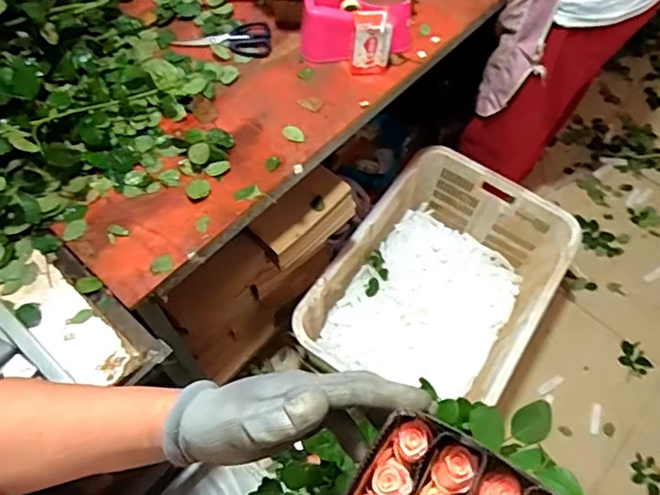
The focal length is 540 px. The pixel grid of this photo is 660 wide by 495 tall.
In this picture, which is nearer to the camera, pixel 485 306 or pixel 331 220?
pixel 331 220

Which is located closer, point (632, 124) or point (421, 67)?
point (421, 67)

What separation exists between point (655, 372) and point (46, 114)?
5.406 ft

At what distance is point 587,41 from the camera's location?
113.1 cm

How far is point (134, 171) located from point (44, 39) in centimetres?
23.5

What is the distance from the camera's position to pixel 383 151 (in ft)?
4.848

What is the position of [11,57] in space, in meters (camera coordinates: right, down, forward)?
(-0.466, -0.278, 0.786)

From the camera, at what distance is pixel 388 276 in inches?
56.81

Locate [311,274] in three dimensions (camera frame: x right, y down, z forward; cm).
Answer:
(-4.6, 6.8, 134.3)

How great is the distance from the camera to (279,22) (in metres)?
0.988

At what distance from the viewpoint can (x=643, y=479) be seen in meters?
1.414

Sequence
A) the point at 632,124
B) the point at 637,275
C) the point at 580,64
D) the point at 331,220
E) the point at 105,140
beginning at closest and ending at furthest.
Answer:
1. the point at 105,140
2. the point at 331,220
3. the point at 580,64
4. the point at 637,275
5. the point at 632,124

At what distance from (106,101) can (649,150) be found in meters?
1.809

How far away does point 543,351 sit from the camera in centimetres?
155.0

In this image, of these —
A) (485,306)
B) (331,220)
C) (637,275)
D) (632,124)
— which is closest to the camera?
(331,220)

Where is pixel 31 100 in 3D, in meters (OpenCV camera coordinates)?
(-0.427, -0.211, 0.770)

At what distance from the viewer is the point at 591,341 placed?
62.39 inches

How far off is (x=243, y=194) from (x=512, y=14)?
0.710 metres

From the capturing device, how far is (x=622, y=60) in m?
2.031

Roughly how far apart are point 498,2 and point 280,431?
104.5cm

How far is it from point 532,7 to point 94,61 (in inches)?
32.61

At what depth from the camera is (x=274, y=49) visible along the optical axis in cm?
97.1

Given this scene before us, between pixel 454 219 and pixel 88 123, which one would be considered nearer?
pixel 88 123
